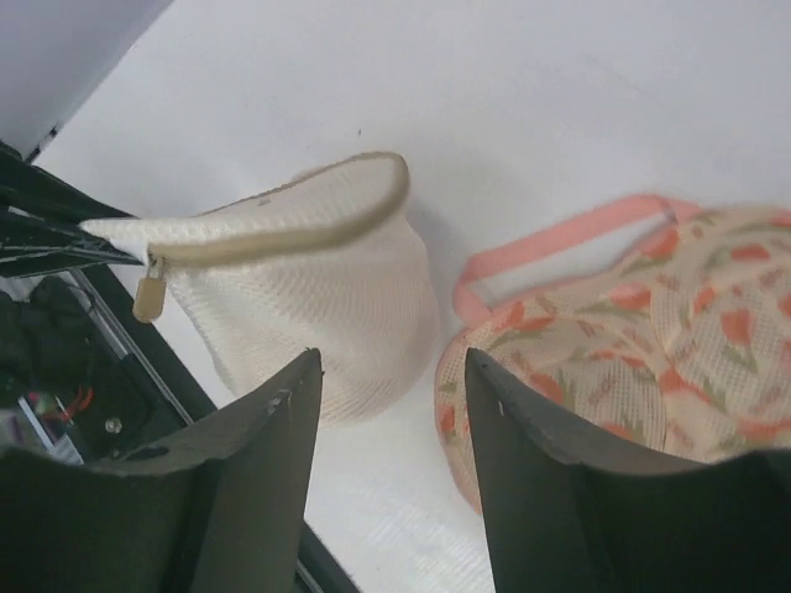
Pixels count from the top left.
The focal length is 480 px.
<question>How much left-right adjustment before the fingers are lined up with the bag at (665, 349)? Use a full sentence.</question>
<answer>Measured sideways from the fingers, the position of the bag at (665, 349) is 0.181 metres to the right.</answer>
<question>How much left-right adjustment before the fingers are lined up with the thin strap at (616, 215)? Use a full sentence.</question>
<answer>Measured sideways from the fingers, the position of the thin strap at (616, 215) is 0.172 metres to the right.</answer>
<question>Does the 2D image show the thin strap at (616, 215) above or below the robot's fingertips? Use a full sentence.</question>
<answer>In the 2D image, the thin strap at (616, 215) is above the robot's fingertips.</answer>
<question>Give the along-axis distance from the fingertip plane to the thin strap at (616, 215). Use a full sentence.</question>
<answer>For the fingertips to be even with the thin strap at (616, 215), the arm must advance 0.209 metres.</answer>
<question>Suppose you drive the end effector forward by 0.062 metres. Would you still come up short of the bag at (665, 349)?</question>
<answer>Yes.</answer>
